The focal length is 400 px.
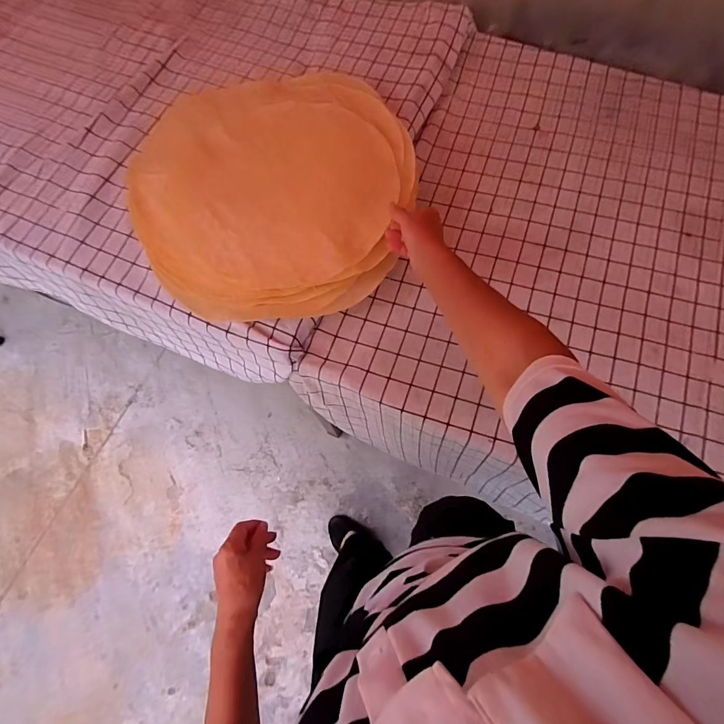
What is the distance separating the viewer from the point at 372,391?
0.604m

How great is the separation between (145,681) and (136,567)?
294 millimetres

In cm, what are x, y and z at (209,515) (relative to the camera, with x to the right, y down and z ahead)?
(-47.6, 48.0, 126.1)

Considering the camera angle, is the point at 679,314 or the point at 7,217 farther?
the point at 7,217

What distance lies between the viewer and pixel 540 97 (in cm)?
77.1

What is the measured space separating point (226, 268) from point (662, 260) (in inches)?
27.02

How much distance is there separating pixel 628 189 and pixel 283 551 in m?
1.223

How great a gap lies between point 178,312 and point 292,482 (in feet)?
2.652

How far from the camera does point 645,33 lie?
30.72 inches

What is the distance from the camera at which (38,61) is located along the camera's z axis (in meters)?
0.825

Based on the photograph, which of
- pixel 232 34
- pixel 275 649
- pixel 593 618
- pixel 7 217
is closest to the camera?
pixel 593 618

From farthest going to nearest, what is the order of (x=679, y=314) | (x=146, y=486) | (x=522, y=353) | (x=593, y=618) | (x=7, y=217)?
(x=146, y=486)
(x=7, y=217)
(x=679, y=314)
(x=522, y=353)
(x=593, y=618)

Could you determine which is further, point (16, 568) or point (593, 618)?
point (16, 568)

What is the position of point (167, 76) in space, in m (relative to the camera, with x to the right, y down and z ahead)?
(-0.388, -0.571, 0.804)

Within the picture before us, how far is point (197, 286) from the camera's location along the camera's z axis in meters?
0.607

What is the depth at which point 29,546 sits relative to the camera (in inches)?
48.93

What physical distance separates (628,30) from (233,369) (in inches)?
39.64

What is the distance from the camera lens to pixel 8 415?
1.411 meters

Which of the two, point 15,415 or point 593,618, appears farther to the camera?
point 15,415

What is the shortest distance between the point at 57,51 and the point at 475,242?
37.19 inches

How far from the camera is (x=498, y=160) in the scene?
0.730 m

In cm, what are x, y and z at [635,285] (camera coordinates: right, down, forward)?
(43.2, -12.1, 63.6)

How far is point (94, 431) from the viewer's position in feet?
4.433
